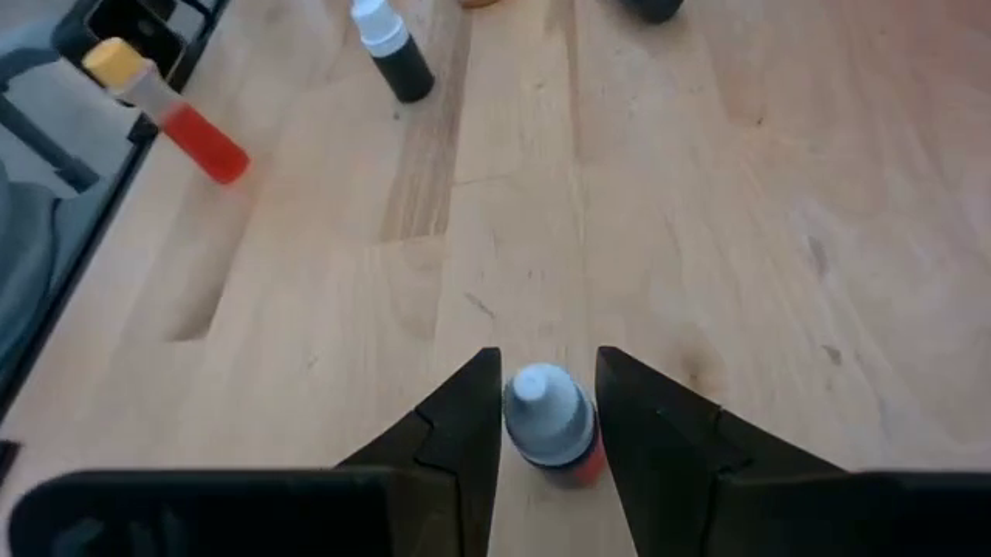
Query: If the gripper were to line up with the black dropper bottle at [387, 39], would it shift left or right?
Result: Left.
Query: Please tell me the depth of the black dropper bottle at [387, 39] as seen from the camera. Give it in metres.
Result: 0.195 metres.
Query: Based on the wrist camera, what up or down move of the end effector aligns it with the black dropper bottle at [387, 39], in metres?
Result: 0.075 metres up.
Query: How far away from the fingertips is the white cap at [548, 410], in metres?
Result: 0.016 metres.
